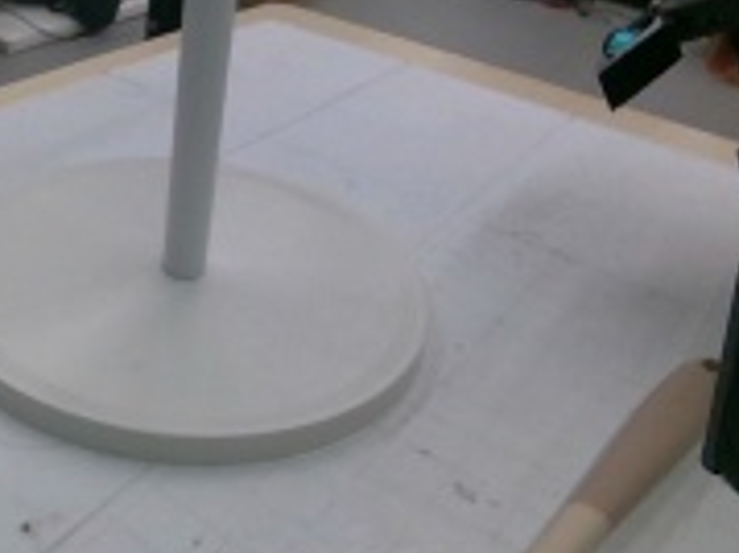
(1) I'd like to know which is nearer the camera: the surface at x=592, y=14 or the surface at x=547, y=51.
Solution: The surface at x=547, y=51
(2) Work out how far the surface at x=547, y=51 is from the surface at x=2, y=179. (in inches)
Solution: 107.0 inches
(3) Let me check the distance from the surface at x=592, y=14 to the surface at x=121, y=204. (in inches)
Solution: 129.0 inches
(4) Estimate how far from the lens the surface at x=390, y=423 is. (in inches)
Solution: 13.3 inches
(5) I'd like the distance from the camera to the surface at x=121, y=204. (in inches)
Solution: 16.0 inches
